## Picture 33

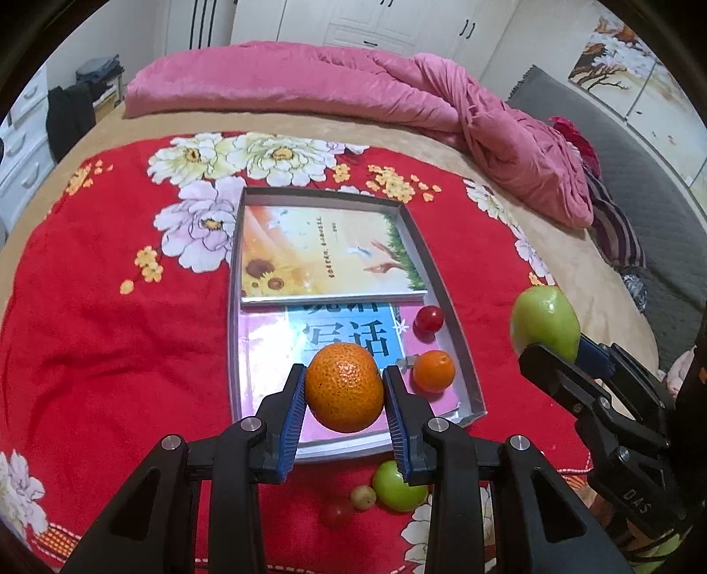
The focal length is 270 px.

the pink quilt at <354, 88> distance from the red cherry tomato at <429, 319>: 23.8 inches.
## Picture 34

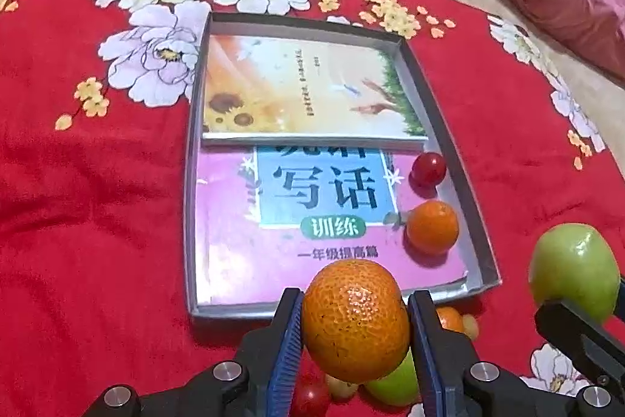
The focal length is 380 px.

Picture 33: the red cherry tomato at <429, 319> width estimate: 1.4 inches.
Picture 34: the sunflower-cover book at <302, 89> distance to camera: 13.2 inches.
